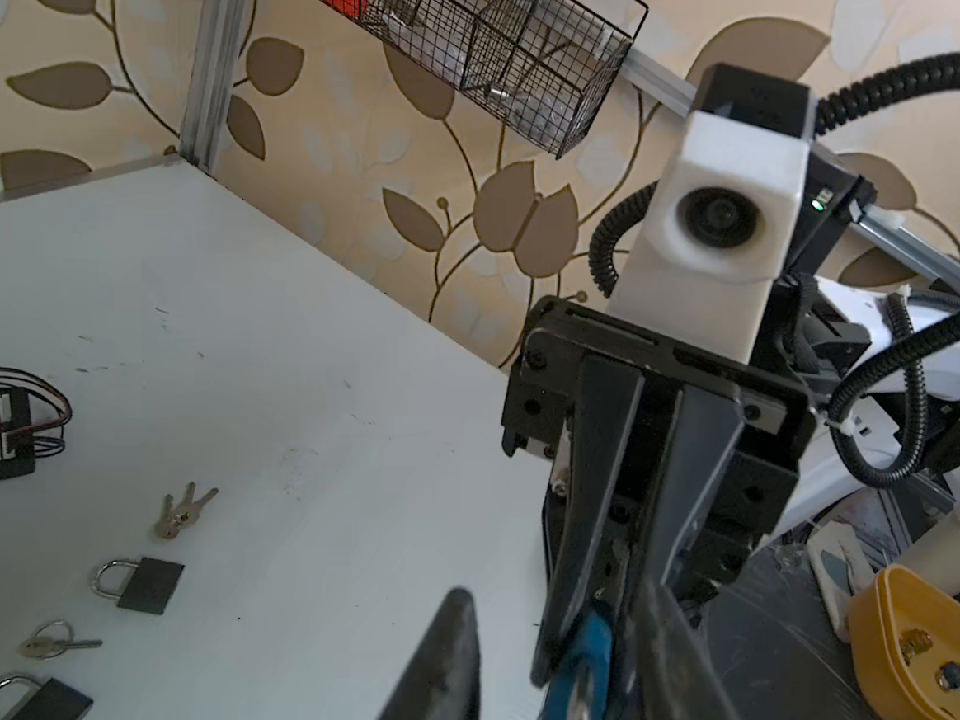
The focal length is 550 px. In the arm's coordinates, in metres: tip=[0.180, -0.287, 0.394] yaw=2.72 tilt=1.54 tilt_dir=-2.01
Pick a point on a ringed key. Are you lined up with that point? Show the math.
Ringed key: pixel (54, 643)
Going straight down, the gripper lands: below the image
Error right in the image: about -0.173 m
Error up in the image: about 0.154 m
Image right, in the arm's axes = (cos(yaw), sin(yaw)) = (cos(2.72), sin(2.72)) = (-0.912, 0.409)
Image up, in the arm's axes = (-sin(yaw), cos(yaw)) = (-0.409, -0.912)
Move = error right * image right + error up * image up = -0.173 * (-0.912, 0.409) + 0.154 * (-0.409, -0.912) = (0.095, -0.211) m
Target = tip + move = (0.180, -0.287) + (0.095, -0.211) = (0.275, -0.498) m
Length of the move = sqrt(0.095^2 + (-0.211)^2) = 0.231 m
Lined up (within 0.02 m)? 0.231 >= 0.02, so no
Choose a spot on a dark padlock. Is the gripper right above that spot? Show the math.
Dark padlock: pixel (145, 584)
Going straight down, the gripper lands: below the image
Error right in the image: about -0.146 m
Error up in the image: about 0.196 m
Image right, in the arm's axes = (cos(yaw), sin(yaw)) = (cos(2.72), sin(2.72)) = (-0.912, 0.409)
Image up, in the arm's axes = (-sin(yaw), cos(yaw)) = (-0.409, -0.912)
Move = error right * image right + error up * image up = -0.146 * (-0.912, 0.409) + 0.196 * (-0.409, -0.912) = (0.053, -0.238) m
Target = tip + move = (0.180, -0.287) + (0.053, -0.238) = (0.233, -0.525) m
Length of the move = sqrt(0.053^2 + (-0.238)^2) = 0.244 m
Lined up (within 0.02 m)? 0.244 >= 0.02, so no
